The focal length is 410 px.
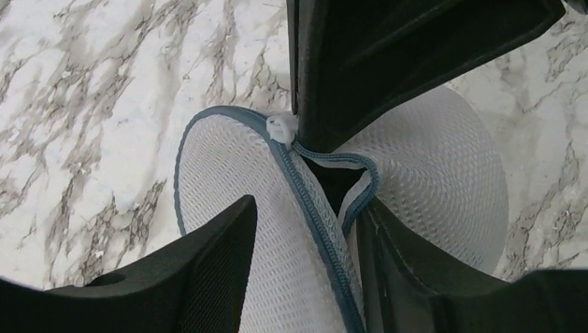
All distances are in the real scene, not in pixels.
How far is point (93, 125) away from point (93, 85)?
4.7 cm

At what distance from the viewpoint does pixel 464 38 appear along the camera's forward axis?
0.346ft

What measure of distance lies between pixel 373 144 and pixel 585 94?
0.246m

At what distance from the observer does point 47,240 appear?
1.355 ft

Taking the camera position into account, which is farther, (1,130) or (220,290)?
(1,130)

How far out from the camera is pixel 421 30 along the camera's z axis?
106 millimetres

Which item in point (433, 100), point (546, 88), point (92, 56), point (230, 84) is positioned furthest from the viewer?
point (92, 56)

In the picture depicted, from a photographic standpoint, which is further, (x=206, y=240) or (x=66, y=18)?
(x=66, y=18)

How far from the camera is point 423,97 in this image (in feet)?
0.585

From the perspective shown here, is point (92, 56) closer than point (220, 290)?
No

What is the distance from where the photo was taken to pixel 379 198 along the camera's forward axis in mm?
143

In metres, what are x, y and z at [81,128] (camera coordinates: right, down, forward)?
(-0.218, -0.040, 0.433)

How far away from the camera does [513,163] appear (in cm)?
29.7

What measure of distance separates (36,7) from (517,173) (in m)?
0.553

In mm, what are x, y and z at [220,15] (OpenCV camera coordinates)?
(-74, -154, 413)

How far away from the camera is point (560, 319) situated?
0.030 m

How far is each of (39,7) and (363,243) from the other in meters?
0.538

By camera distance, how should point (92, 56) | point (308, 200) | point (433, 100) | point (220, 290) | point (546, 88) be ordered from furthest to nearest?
point (92, 56), point (546, 88), point (433, 100), point (308, 200), point (220, 290)

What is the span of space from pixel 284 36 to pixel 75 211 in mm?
265

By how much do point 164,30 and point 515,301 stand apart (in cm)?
45.1

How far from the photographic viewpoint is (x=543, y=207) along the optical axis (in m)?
0.285

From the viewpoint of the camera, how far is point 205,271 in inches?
3.46

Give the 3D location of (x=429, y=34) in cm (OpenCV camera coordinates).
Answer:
(3.7, -3.7, 10.8)
